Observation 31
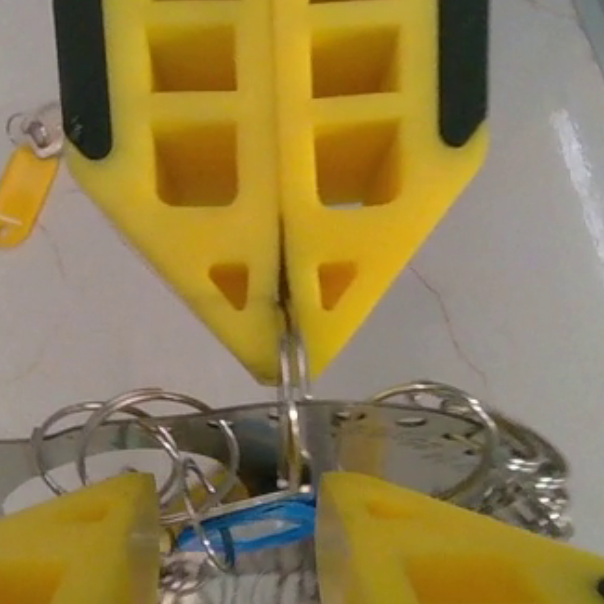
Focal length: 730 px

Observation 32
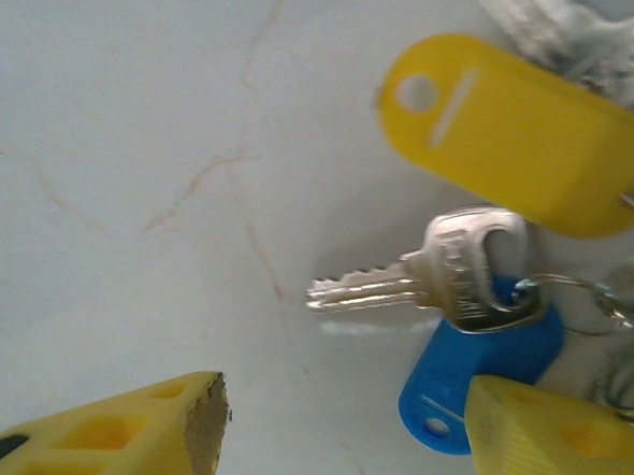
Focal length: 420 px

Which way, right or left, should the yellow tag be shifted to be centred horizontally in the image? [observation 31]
Right

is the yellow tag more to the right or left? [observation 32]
Right

